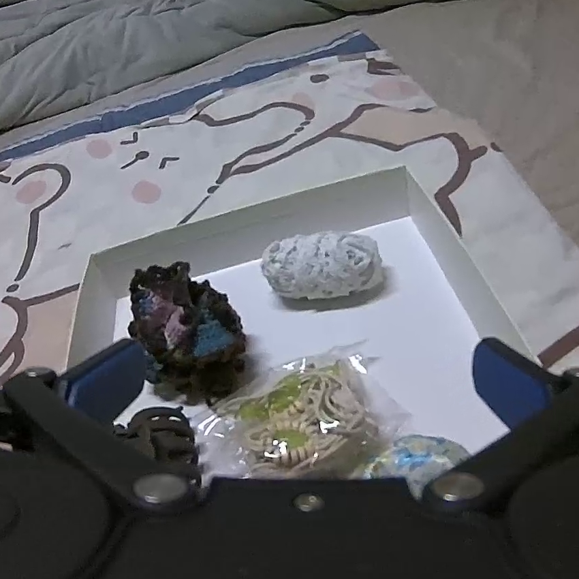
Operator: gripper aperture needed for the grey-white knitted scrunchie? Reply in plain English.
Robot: Side to side, the width of the grey-white knitted scrunchie is about 4.5 cm.
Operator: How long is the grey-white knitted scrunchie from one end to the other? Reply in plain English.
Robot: Lengthwise, the grey-white knitted scrunchie comes in at around 8.1 cm.
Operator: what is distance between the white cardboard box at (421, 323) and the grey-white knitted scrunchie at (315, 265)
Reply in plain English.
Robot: Measured in 3D, the distance from the white cardboard box at (421, 323) to the grey-white knitted scrunchie at (315, 265) is 8.2 cm.
